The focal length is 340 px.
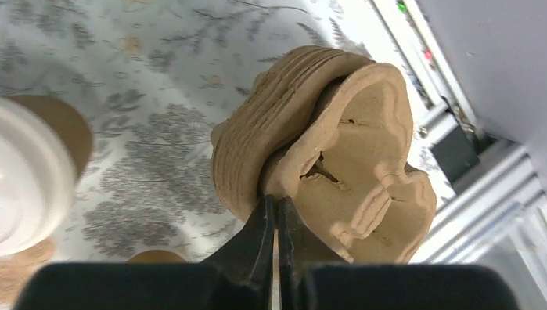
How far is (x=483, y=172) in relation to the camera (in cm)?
36.4

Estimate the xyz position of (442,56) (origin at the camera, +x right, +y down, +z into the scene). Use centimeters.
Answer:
(18.0, -10.5, 35.8)

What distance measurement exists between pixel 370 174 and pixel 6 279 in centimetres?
31.9

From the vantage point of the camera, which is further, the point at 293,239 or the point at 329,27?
the point at 329,27

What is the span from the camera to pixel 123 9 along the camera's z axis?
248mm

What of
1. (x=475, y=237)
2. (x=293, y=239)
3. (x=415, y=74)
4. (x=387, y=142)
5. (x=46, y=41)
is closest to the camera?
(x=293, y=239)

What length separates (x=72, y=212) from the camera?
0.284 meters

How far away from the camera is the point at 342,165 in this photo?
0.596 ft

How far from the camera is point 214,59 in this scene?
0.271m

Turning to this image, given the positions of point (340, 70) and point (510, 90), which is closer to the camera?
point (340, 70)

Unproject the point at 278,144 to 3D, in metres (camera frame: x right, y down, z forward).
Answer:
(0.002, -0.004, 0.145)

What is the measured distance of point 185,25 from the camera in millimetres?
259

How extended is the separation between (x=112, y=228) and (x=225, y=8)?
208 mm

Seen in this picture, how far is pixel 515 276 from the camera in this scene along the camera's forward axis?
0.414 m

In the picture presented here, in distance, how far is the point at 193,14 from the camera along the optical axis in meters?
0.258

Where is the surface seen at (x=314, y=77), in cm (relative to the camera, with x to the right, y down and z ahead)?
(1.7, -3.3, 14.6)

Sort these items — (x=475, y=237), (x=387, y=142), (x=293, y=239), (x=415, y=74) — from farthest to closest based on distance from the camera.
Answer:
(x=475, y=237)
(x=415, y=74)
(x=387, y=142)
(x=293, y=239)

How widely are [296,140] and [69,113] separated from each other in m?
0.178

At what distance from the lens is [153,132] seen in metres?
0.278

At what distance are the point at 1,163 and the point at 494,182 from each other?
0.425 metres

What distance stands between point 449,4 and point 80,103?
0.326 m

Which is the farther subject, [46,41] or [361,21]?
[361,21]

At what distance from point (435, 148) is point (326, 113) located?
0.866ft
